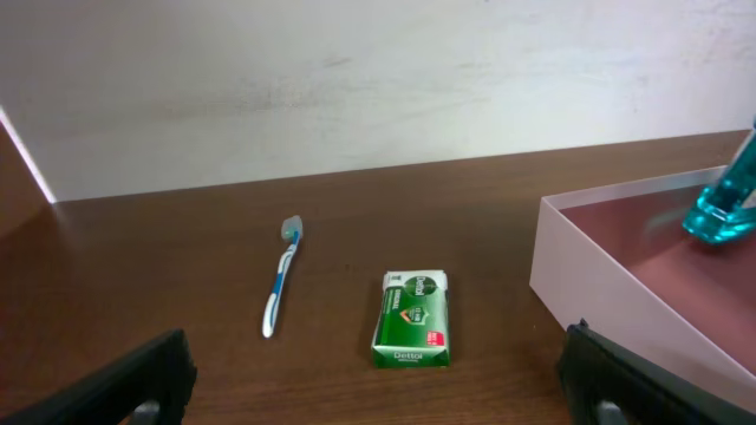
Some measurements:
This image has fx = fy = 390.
Test: the green packet width greater than 0.03 m?
Answer: yes
distance from the toothbrush at x=292, y=230 to the teal mouthwash bottle at x=721, y=220? In m, please. Round it. Reply in plain English.
Answer: approx 0.40 m
Depth to the green packet, please. In m, please. Round it. Reply in plain English.
Answer: It's roughly 0.28 m from the lens.
which one closer to camera, the teal mouthwash bottle or the toothbrush? Reply in plain English.
Answer: I'd say the teal mouthwash bottle.
